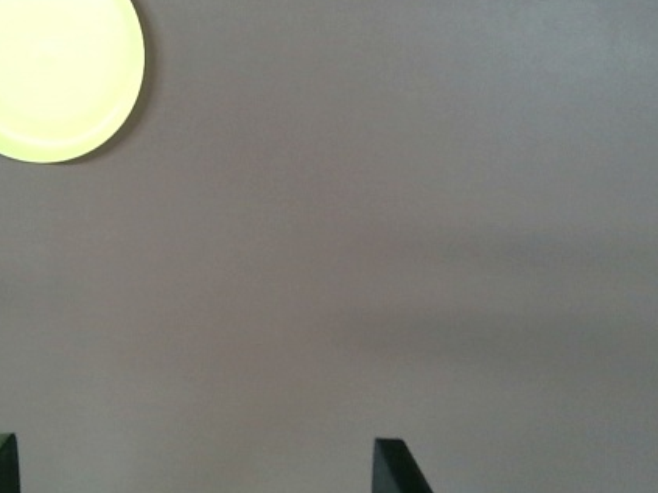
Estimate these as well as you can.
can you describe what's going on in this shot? it's a view looking down at a plain grey-brown surface that's mostly empty. a pale yellow plate is partly cut off in the top left corner, and two dark gripper fingertips show along the bottom edge.
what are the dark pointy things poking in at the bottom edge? the gripper's fingers
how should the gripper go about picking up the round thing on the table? pinch it by the rim with one finger on each side of the edge, and keep it level as you lift.
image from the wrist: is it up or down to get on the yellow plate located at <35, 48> up
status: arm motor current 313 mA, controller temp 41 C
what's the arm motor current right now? 313 mA
